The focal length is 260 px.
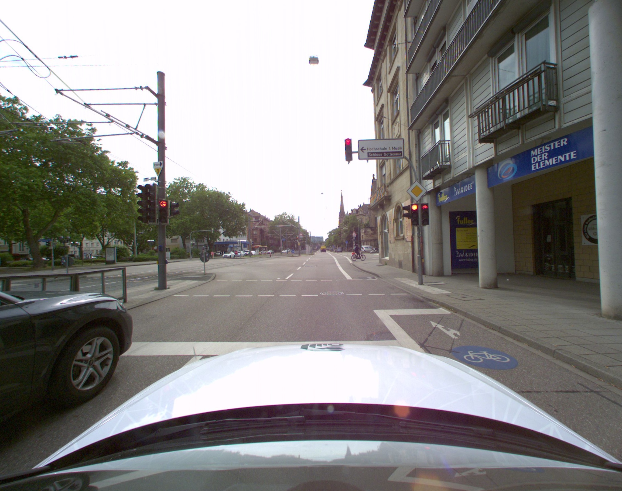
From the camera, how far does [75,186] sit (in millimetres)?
28423

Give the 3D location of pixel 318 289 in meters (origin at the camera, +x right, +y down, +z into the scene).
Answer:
(0.26, 1.56, 9.49)

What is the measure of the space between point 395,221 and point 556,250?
796 cm

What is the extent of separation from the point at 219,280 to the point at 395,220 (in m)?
11.0

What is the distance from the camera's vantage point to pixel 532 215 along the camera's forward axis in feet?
35.4

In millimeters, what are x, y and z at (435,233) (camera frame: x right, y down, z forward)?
(5731, -533, 11914)

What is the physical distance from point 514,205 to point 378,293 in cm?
864

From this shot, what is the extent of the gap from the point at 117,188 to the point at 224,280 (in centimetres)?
3944

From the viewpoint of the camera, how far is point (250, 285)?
10591 mm

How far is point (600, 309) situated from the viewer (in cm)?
473

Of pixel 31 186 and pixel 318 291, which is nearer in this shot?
pixel 318 291

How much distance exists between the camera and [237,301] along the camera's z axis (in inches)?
290

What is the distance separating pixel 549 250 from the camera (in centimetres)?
1081

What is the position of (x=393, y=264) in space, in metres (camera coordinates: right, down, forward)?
(5.54, 1.25, 17.40)

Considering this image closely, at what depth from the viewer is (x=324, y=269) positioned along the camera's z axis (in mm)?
18826

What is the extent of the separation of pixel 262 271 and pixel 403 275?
8.88m

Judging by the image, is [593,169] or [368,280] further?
[368,280]

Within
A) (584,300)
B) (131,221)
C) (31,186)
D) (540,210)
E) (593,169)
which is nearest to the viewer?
(593,169)

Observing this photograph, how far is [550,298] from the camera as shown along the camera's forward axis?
621cm

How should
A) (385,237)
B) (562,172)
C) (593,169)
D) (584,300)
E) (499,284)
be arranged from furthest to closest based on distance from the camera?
(385,237) → (562,172) → (499,284) → (584,300) → (593,169)

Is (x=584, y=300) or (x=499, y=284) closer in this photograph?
(x=584, y=300)

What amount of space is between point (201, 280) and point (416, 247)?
10.5m

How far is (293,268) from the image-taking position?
19.5 metres
